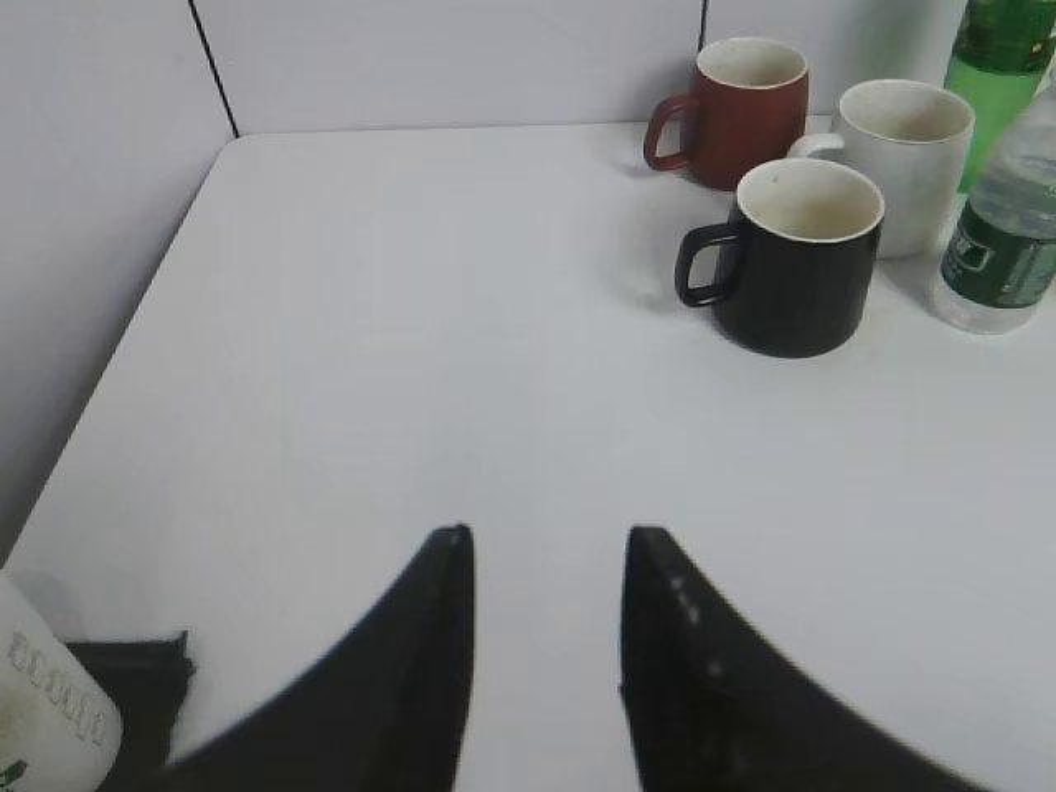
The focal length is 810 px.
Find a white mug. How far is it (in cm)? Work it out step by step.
Location: (900, 142)
Opposite edges: (841, 97), (950, 205)
Span in pixels = √((950 - 841)² + (205 - 97)²) = 153 px
True span ≈ 9.9 cm
Depth = focal length × true span / span in pixels = 810 × 9.9 / 153 = 52.4 cm
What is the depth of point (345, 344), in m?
0.508
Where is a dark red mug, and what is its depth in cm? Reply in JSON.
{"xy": [735, 106], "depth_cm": 56.4}
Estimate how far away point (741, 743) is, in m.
0.068
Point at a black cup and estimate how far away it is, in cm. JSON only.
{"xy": [801, 258], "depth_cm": 43.7}
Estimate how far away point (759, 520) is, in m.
0.402
